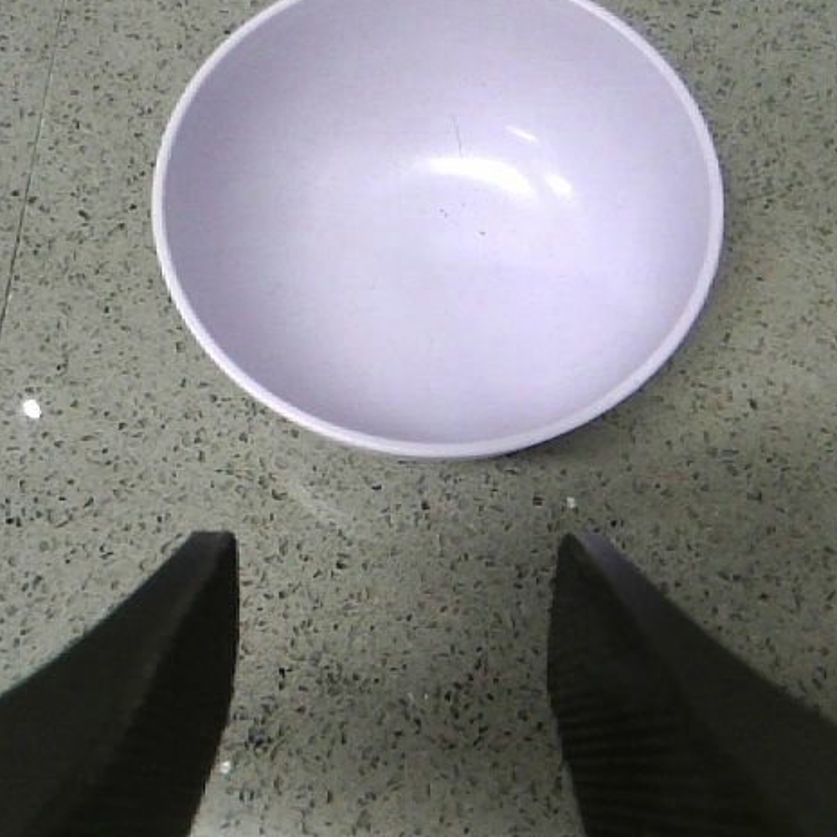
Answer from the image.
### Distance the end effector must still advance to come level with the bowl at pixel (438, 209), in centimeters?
Along where the gripper points, the separation between its tips and the bowl at pixel (438, 209) is 16.2 centimeters.

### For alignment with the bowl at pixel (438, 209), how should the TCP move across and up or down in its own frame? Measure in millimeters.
In the end effector's frame, pointing the fingers straight at the bowl at pixel (438, 209) calls for a shift of 13 millimeters right and 23 millimeters up.

